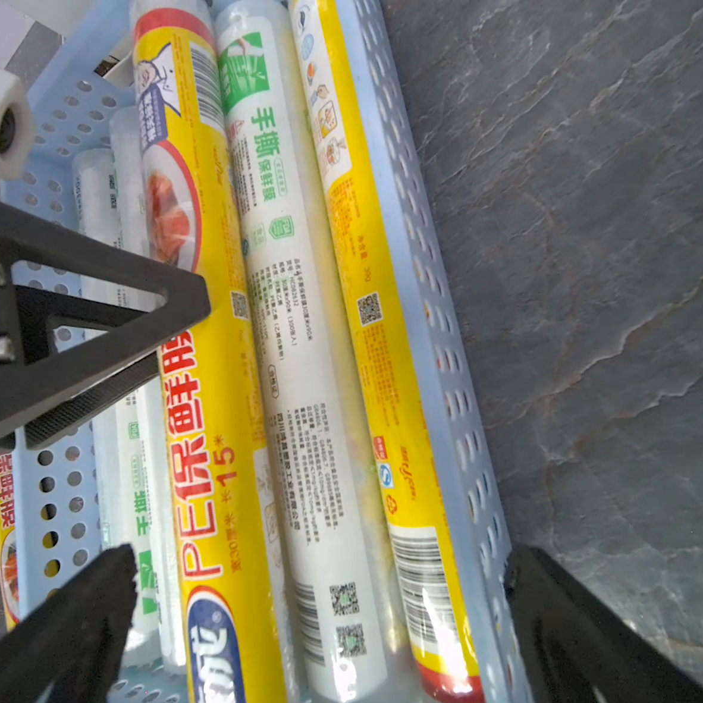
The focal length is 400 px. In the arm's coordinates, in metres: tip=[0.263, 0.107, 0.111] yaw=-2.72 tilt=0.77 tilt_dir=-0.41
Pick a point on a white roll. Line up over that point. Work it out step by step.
White roll: at (344, 593)
Where the gripper would land: (408, 509)
Offset right in the picture ≈ -0.025 m
Offset up in the picture ≈ -0.033 m
Picture right, in the arm's axes = (cos(yaw), sin(yaw)) = (cos(-2.72), sin(-2.72)) = (-0.912, -0.409)
Picture up, in the arm's axes = (-sin(yaw), cos(yaw)) = (0.409, -0.912)
Move = offset right × picture right + offset up × picture up = -0.025 × (-0.912, -0.409) + (-0.033) × (0.409, -0.912) = (0.009, 0.040) m
Target = tip + move = (0.263, 0.107) + (0.009, 0.040) = (0.272, 0.147) m
Length of the move = √(0.009² + 0.040²) = 0.041 m
Lined up before the move (within 0.02 m)? 0.041 ≥ 0.02, so no
